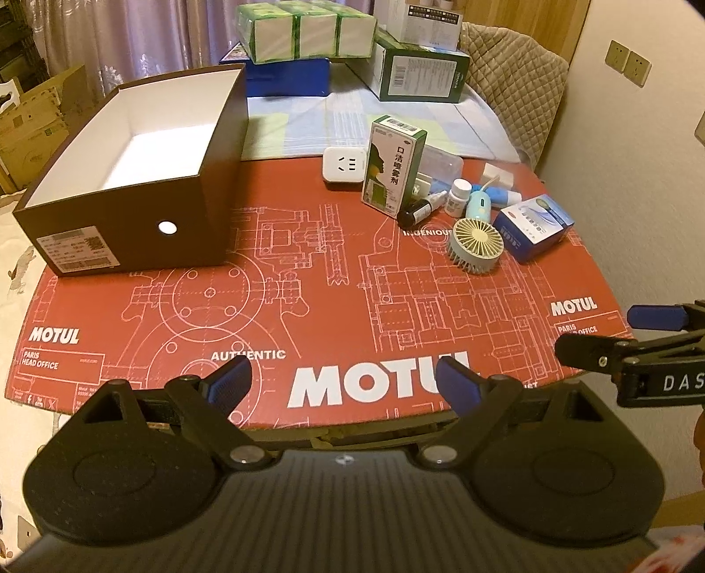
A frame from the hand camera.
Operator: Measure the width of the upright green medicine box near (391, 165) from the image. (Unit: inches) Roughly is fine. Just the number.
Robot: 2
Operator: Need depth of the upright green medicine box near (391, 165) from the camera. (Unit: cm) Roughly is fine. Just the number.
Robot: 35
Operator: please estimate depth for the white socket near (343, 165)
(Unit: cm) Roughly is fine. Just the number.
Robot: 41
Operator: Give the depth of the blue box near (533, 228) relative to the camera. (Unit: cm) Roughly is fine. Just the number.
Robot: 36
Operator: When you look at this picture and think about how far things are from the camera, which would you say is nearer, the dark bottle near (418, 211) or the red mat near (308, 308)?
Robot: red mat
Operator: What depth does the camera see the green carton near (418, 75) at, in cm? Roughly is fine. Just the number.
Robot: 58
